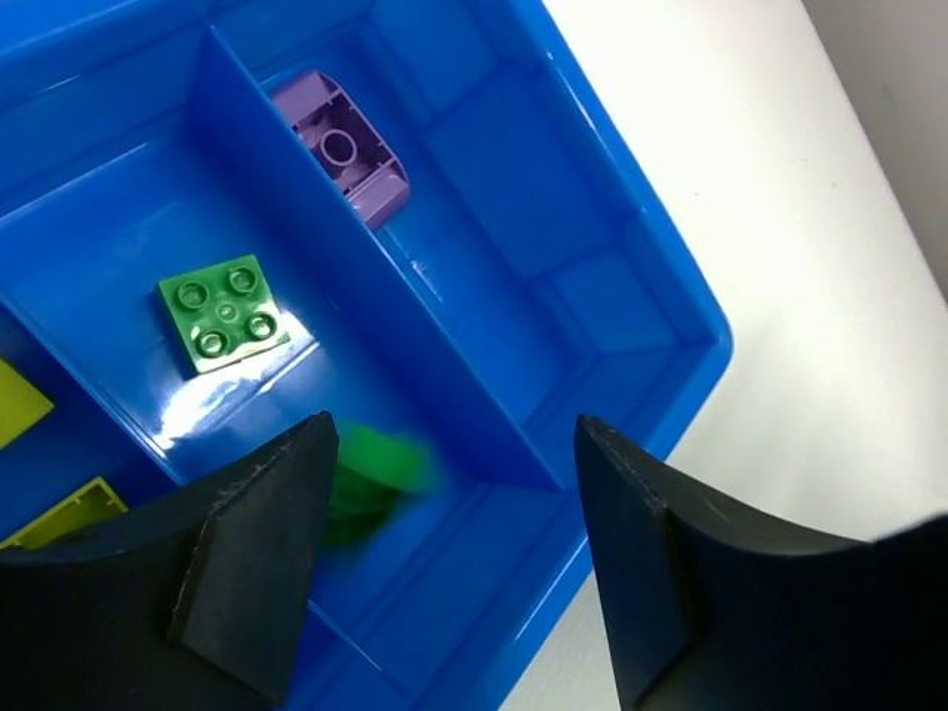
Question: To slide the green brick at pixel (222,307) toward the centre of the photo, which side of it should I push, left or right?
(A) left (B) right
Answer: (A)

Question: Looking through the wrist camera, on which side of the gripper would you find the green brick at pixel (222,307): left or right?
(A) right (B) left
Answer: (B)

